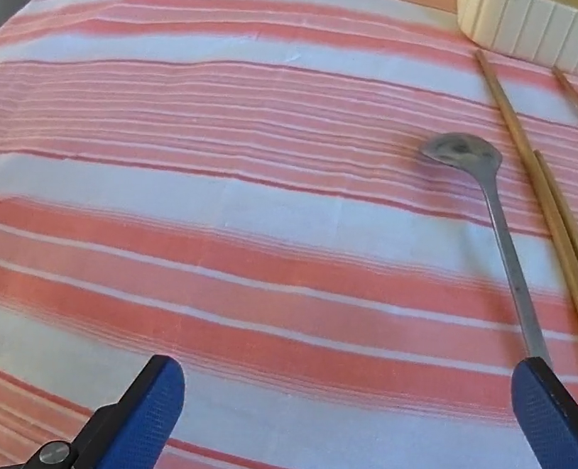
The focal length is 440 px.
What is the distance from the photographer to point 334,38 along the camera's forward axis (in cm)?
24.3

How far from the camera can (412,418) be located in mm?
129

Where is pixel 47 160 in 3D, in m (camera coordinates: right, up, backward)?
(-0.126, 0.038, -0.200)

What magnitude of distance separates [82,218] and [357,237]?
0.119 meters

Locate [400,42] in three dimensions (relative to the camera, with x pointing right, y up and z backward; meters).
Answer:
(0.065, 0.116, -0.241)

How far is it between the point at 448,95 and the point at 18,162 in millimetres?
233

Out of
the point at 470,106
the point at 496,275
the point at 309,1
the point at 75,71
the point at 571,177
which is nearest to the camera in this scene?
the point at 496,275

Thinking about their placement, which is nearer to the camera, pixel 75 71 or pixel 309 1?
pixel 75 71

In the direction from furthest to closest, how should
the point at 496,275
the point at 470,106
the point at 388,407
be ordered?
1. the point at 470,106
2. the point at 496,275
3. the point at 388,407

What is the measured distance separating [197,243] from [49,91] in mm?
162

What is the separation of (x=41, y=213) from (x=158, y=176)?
0.060 m

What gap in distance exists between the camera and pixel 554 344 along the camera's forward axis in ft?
0.451

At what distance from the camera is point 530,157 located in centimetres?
18.4

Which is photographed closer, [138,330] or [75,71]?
[138,330]

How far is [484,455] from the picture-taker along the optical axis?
119mm

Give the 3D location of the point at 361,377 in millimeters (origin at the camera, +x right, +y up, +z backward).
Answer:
(23, -47, -138)

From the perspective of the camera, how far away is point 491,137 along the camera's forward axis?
197mm

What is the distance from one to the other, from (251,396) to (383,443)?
0.045m

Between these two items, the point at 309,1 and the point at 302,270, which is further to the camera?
the point at 309,1

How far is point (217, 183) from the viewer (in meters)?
0.185

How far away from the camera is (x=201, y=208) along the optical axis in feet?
0.586

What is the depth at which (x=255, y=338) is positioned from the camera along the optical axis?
0.147m

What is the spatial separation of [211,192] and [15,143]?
0.429 ft
